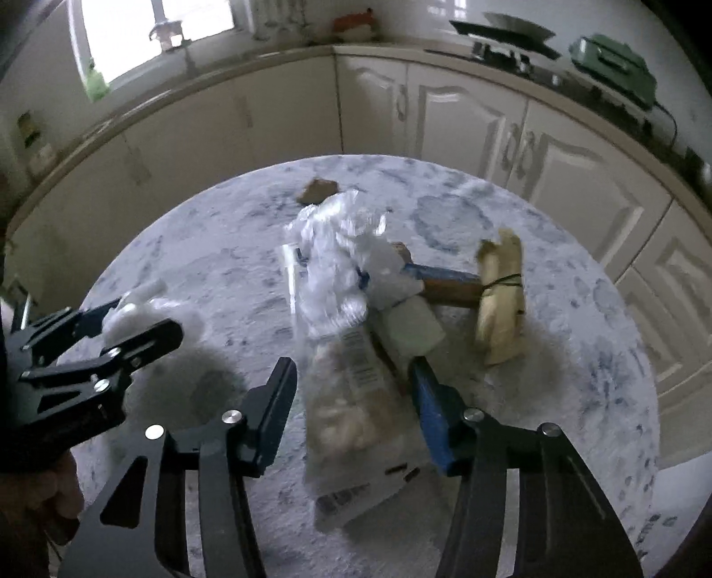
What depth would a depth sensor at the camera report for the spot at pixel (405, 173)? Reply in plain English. In camera coordinates, the spot at pixel (405, 173) has a depth of 10 in.
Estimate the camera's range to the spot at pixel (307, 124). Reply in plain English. Looking through the camera, the spot at pixel (307, 124) is about 39 in away.
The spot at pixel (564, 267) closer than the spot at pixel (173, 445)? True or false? false
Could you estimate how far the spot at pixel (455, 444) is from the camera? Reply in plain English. From where the picture was taken, the spot at pixel (455, 444) is about 3 in away.
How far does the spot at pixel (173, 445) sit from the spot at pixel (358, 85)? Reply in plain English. Between the spot at pixel (358, 85) and the spot at pixel (173, 445), the distance is 45 in.
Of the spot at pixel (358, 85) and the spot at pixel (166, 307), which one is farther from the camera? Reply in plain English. Ranking the spot at pixel (166, 307) and the spot at pixel (358, 85) by depth, the farther comes out as the spot at pixel (358, 85).
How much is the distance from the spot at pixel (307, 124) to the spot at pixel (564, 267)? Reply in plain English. The spot at pixel (307, 124) and the spot at pixel (564, 267) sit about 44 in from each other.
